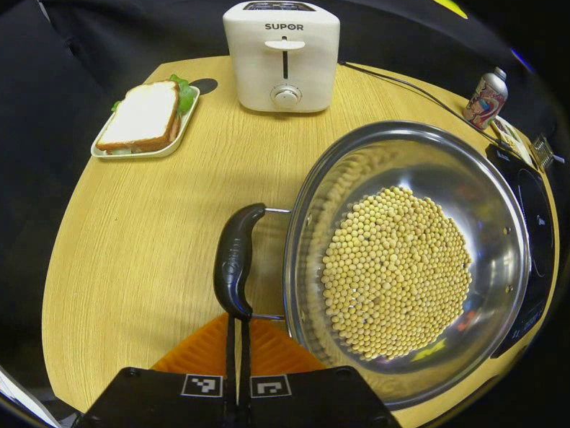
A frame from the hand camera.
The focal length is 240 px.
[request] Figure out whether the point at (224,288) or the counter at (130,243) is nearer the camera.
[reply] the point at (224,288)
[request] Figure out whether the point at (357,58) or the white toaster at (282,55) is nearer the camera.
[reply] the white toaster at (282,55)
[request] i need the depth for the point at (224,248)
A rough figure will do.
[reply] 13cm
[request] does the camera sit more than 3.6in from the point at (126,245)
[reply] yes
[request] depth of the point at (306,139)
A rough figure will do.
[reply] 26cm
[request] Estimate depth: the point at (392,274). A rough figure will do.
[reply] 19cm
